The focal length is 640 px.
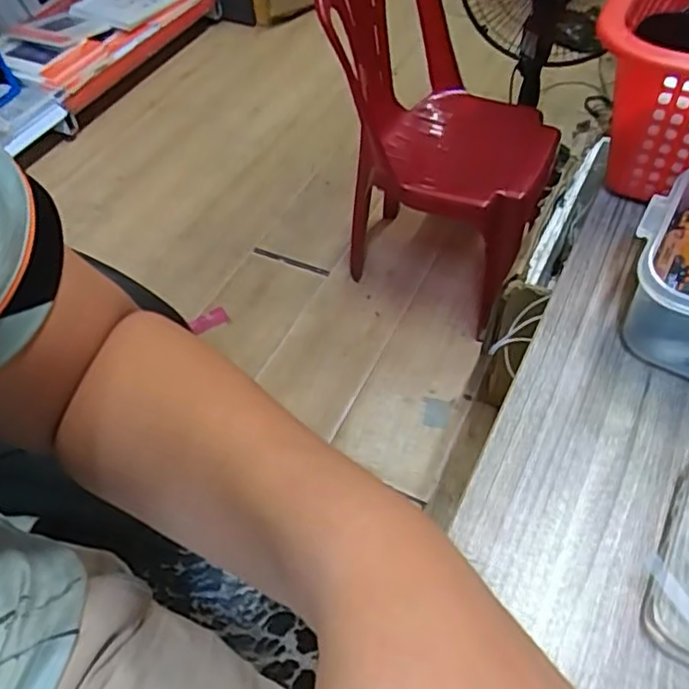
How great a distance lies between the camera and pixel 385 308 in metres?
1.262

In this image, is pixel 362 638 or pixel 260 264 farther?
pixel 260 264

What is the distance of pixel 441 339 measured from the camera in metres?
1.243

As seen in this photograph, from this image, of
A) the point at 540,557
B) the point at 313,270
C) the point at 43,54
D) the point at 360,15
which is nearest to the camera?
the point at 540,557

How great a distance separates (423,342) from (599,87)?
3.107 ft

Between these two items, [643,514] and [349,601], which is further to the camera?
[643,514]

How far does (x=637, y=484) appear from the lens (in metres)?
0.251

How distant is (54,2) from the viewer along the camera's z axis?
1839 millimetres

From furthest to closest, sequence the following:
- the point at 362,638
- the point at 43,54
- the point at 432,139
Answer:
the point at 43,54 > the point at 432,139 > the point at 362,638

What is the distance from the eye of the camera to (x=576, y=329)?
0.974ft

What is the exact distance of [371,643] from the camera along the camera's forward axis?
0.171 meters

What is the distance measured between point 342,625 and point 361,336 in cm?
109.3

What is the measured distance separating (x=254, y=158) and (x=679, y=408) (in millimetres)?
1457

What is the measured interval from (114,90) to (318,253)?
0.773 m

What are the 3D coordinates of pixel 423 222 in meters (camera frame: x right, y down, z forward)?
(0.169, -0.259, 1.351)

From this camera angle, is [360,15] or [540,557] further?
[360,15]

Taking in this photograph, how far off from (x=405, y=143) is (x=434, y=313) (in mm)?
333

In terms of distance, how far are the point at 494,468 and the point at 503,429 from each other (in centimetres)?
2.0

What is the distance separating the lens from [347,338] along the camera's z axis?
127.4 cm

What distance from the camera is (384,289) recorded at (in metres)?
1.287

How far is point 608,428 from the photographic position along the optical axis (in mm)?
267

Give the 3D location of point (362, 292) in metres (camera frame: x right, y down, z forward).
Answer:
(0.038, -0.107, 1.313)

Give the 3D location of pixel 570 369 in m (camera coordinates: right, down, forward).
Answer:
(0.101, 0.011, 0.286)
